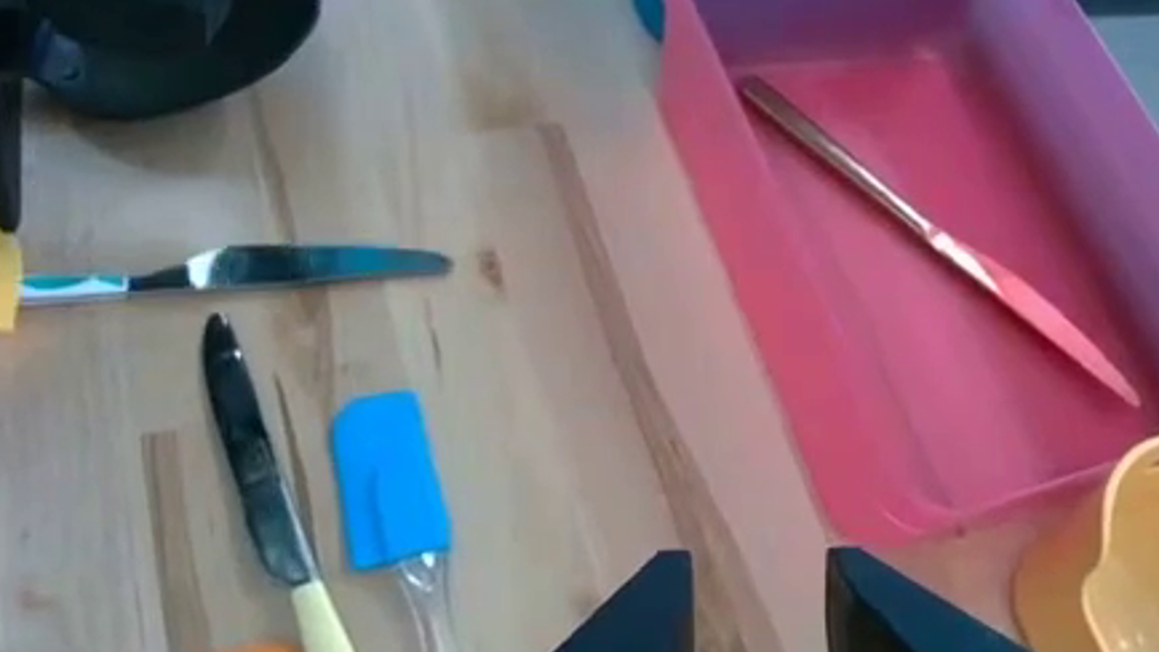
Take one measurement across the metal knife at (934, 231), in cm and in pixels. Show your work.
True size ≈ 22.2 cm
Endpoints: (743, 83), (1133, 387)
Size in the image = √((1133 − 743)² + (387 − 83)²) = 494 px
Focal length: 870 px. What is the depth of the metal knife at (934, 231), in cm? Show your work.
Distance from the camera = focal length × true size / size in the image = 870 × 22.2 / 494 = 39.1 cm
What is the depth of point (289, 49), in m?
0.317
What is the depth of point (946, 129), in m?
0.426
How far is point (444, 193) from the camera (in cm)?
34.7
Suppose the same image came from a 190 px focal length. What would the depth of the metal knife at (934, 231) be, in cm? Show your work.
Distance from the camera = focal length × true size / size in the image = 190 × 22.2 / 494 = 8.5 cm
